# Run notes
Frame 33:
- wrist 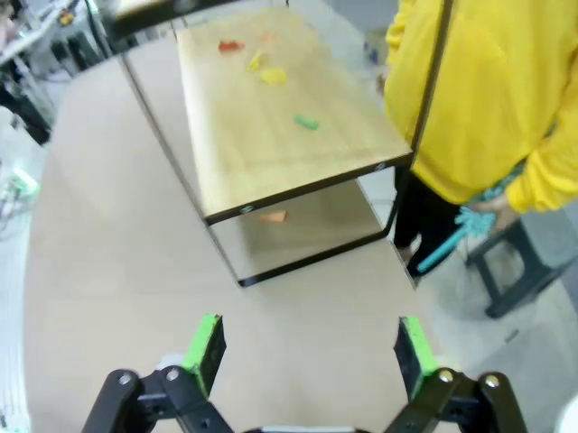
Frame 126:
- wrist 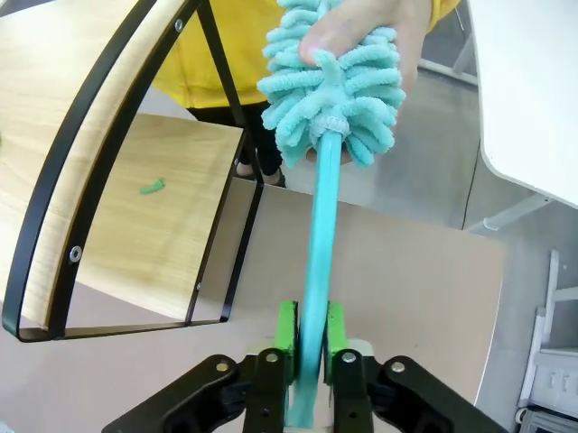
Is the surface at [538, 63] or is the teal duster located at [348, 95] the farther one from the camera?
the surface at [538, 63]
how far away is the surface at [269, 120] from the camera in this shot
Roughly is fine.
approx. 150 mm
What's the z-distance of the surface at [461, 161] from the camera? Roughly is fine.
approx. 1388 mm
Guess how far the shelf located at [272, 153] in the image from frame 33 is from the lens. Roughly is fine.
approx. 304 mm
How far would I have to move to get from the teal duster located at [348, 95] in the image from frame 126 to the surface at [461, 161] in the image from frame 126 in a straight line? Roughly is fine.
approx. 1505 mm
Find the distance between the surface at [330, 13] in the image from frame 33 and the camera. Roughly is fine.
approx. 2526 mm
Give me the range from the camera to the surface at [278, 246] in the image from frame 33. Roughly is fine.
approx. 435 mm
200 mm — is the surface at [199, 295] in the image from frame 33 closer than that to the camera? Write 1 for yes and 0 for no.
0
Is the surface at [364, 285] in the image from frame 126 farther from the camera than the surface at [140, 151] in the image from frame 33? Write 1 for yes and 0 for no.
0
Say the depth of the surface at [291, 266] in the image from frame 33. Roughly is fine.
approx. 412 mm
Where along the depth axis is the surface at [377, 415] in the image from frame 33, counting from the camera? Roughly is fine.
approx. 312 mm
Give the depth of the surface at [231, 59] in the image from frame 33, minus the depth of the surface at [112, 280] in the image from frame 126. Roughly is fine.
110 mm
